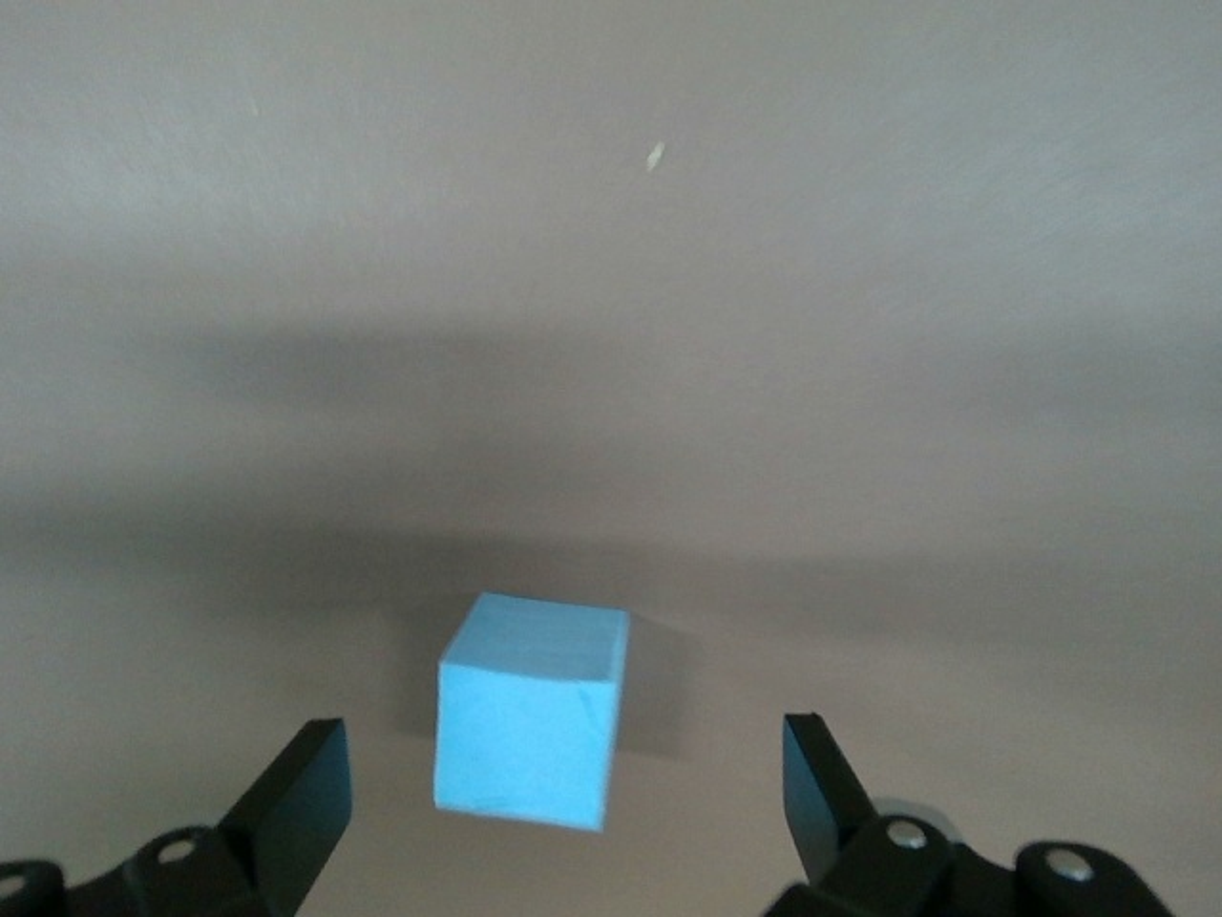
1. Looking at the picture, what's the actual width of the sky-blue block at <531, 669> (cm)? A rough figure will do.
About 6 centimetres
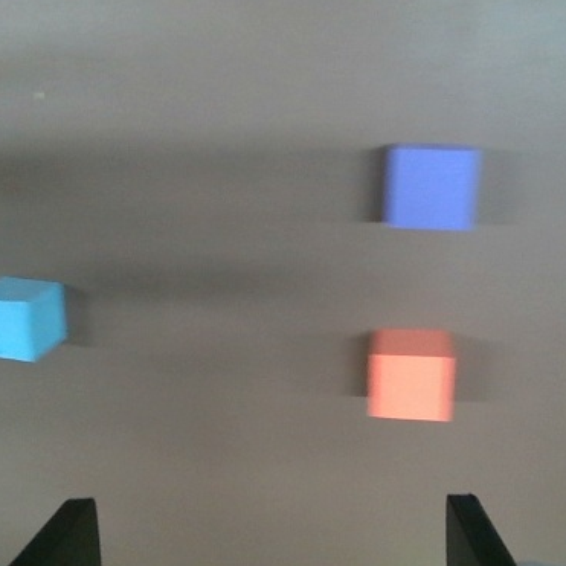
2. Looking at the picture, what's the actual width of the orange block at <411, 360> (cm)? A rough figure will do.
About 7 centimetres
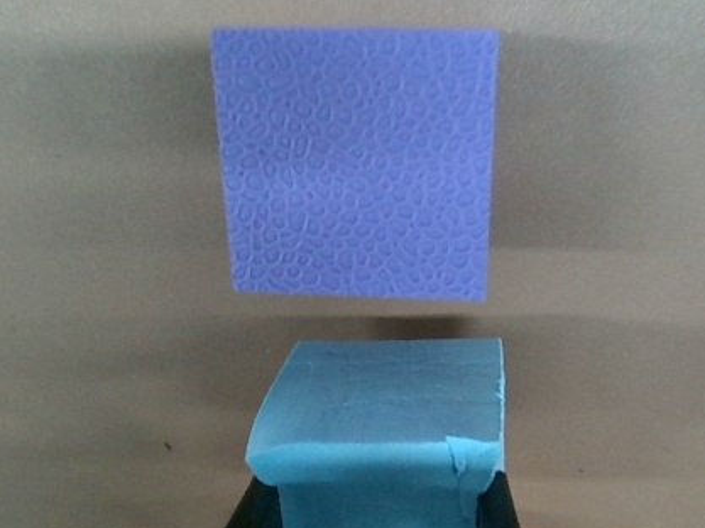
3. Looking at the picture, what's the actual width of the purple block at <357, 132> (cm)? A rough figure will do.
About 6 centimetres
